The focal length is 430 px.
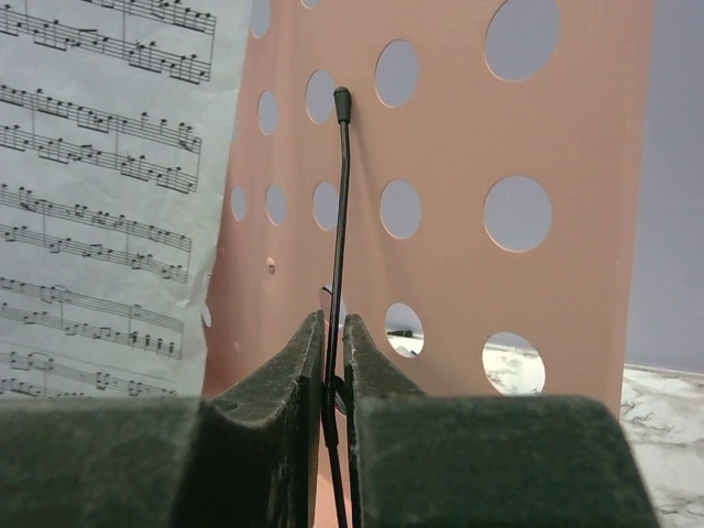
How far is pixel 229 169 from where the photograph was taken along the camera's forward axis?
246 millimetres

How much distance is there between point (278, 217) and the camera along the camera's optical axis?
21.0cm

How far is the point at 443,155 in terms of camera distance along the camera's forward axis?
4.93 inches

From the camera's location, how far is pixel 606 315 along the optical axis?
0.097 metres

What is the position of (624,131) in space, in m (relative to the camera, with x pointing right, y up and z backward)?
(0.056, 0.028, -0.088)

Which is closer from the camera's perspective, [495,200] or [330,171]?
[495,200]

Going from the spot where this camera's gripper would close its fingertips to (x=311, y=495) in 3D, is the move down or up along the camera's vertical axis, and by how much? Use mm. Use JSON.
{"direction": "down", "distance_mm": 38}

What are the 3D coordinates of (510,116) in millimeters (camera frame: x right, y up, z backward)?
(39, 38, -107)

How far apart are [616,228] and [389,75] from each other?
8.2 cm

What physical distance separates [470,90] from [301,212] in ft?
0.320

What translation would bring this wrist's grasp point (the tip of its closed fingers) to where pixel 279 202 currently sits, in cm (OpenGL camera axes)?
(-3.0, 5.0, -5.7)

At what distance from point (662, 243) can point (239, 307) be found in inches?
24.09

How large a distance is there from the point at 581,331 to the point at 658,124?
1.858ft

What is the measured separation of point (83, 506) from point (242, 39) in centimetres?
22.7

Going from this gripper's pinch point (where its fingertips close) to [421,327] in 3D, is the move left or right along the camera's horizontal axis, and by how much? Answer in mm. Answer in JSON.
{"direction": "right", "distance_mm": 28}

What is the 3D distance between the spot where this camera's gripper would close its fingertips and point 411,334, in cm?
2.6

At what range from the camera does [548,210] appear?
0.103 m

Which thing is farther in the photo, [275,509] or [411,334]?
[411,334]

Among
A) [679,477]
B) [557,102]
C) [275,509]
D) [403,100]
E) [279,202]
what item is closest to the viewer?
[275,509]

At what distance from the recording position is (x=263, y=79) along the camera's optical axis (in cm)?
19.9

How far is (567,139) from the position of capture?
97 mm

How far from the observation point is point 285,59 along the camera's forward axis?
0.597 ft

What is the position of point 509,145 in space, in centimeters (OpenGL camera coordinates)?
(3.9, 3.1, -10.8)

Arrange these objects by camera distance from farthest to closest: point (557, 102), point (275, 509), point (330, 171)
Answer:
point (330, 171) → point (557, 102) → point (275, 509)

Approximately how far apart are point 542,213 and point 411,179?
0.045 meters

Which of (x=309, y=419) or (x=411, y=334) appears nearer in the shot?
(x=309, y=419)

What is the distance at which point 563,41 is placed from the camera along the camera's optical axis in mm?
94
